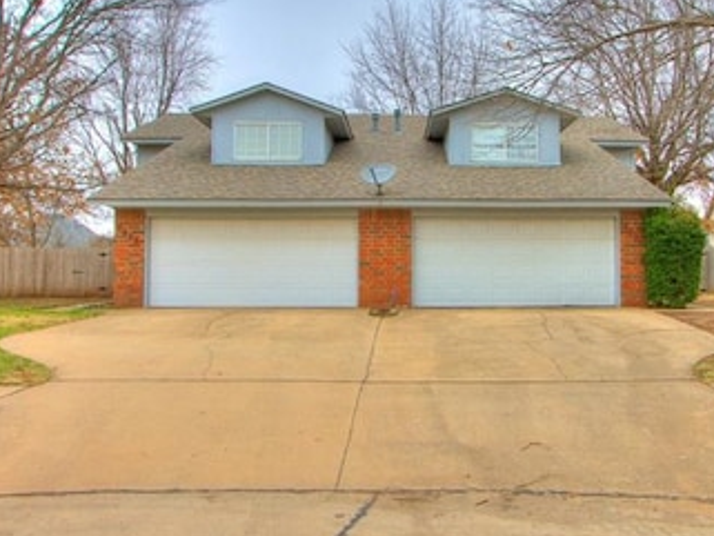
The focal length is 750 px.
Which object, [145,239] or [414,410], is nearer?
[414,410]

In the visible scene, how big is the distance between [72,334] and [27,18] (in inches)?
525

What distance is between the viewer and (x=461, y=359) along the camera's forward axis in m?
9.89

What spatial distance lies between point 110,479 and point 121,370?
3668 mm

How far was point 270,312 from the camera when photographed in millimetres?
14480

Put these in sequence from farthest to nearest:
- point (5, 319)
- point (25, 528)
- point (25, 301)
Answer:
point (25, 301)
point (5, 319)
point (25, 528)

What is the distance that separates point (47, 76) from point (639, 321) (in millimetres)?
16939

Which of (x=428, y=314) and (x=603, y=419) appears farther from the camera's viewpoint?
(x=428, y=314)

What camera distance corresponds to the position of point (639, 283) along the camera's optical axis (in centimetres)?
1589

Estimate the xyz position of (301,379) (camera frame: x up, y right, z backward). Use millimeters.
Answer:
(-1304, -646, -8958)

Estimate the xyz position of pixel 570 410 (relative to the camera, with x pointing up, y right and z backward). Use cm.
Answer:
(-141, 214, -746)

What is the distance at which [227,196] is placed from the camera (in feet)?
51.5

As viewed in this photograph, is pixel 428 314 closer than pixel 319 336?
No

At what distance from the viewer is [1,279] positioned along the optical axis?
2537cm

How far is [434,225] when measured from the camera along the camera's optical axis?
1604 centimetres

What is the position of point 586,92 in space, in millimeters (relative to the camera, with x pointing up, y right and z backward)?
(5923, 7715, -24526)

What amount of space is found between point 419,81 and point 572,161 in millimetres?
15388

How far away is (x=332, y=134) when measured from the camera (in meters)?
18.9

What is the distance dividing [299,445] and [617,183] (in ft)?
39.9

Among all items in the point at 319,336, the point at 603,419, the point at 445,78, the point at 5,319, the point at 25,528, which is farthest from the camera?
the point at 445,78

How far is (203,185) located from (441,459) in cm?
1122

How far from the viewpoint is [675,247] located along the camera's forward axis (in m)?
15.5

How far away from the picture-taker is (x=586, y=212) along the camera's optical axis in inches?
631
